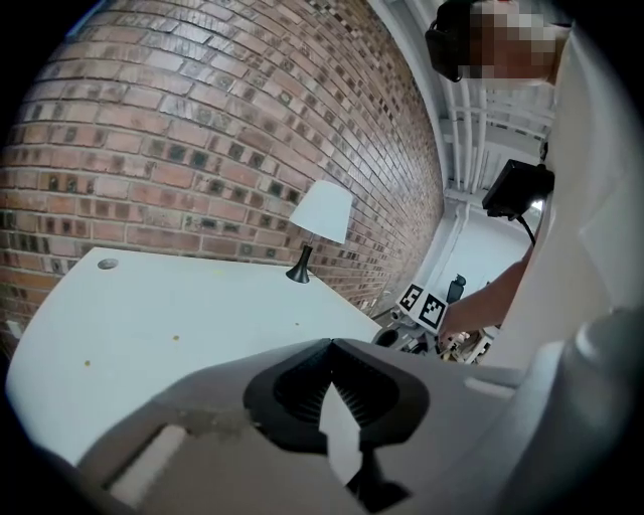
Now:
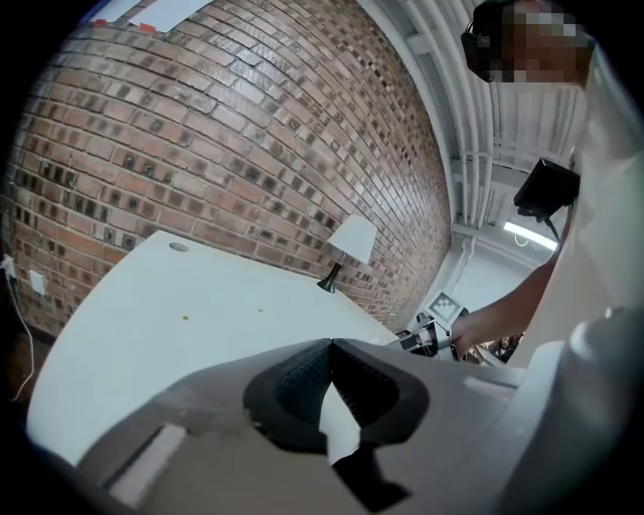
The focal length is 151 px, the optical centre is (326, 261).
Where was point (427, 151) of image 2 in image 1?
[411, 106]
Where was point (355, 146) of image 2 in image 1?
[314, 96]
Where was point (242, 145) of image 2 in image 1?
[159, 123]
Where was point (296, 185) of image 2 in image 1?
[235, 154]
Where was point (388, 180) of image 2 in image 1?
[366, 137]
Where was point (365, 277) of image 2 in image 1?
[351, 255]
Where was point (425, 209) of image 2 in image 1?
[414, 173]
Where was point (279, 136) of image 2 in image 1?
[205, 99]
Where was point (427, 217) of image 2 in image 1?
[417, 182]
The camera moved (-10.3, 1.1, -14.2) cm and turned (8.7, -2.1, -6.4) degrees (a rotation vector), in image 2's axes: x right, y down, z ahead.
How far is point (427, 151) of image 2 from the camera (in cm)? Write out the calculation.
In image 1: (411, 106)
Lens distortion: too large to triangulate
Depth by eye ≈ 101.1 cm
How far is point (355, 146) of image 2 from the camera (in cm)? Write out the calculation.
In image 1: (314, 96)
Lens distortion: too large to triangulate
Depth by eye ≈ 63.1 cm
